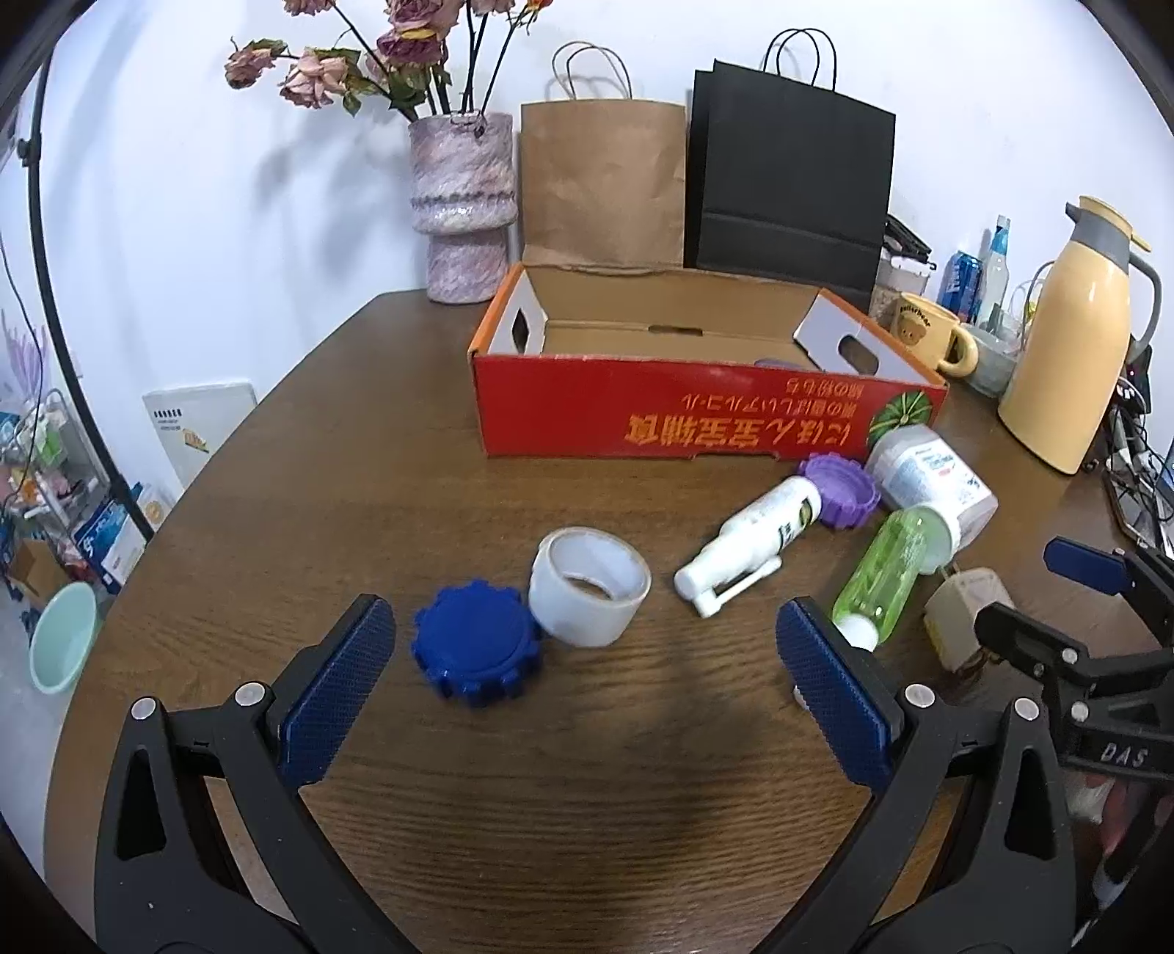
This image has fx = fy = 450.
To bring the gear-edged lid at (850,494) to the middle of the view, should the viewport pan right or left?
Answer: Right
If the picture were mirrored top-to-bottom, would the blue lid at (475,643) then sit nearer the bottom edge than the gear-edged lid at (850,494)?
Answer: No
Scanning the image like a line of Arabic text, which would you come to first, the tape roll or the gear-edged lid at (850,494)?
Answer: The gear-edged lid
